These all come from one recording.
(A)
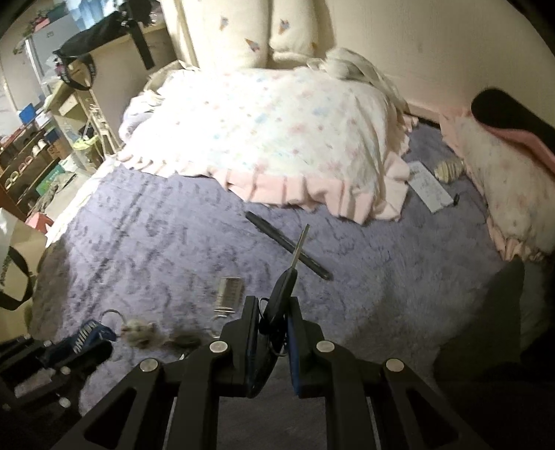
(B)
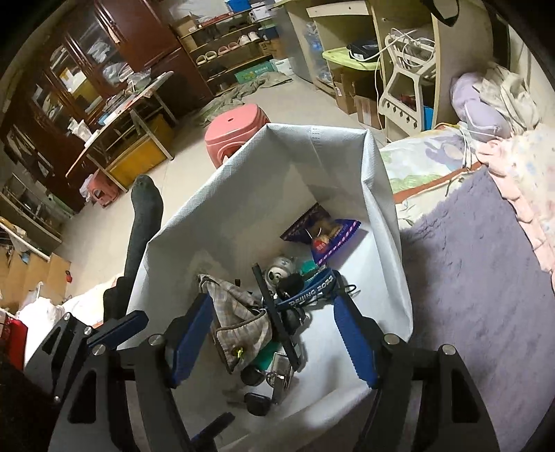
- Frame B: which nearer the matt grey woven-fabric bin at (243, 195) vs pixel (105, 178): matt grey woven-fabric bin at (243, 195)
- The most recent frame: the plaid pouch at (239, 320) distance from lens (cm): 23.4
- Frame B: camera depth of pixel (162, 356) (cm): 6.9
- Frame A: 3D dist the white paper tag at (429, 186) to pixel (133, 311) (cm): 47.0
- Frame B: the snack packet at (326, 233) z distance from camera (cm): 27.2
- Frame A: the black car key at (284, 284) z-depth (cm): 12.5
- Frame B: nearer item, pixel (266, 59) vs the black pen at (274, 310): black pen at (274, 310)
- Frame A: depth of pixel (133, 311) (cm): 23.8
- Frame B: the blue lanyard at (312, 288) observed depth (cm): 24.3
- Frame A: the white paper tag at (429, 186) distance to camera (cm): 30.6
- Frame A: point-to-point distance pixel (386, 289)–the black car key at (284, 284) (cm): 15.4
